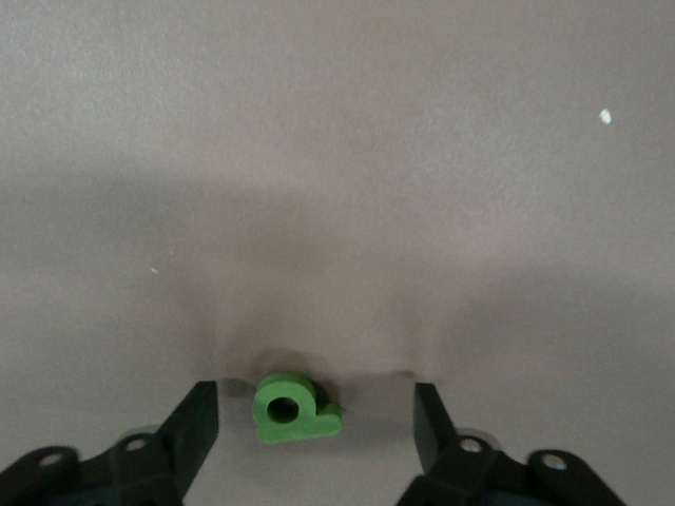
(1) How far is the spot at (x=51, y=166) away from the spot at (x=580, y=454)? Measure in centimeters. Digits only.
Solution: 23.0
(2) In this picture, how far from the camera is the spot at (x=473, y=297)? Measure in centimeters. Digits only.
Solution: 15.4
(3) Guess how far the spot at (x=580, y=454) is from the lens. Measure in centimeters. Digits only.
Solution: 16.6
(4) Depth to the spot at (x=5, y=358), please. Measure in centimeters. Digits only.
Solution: 15.2
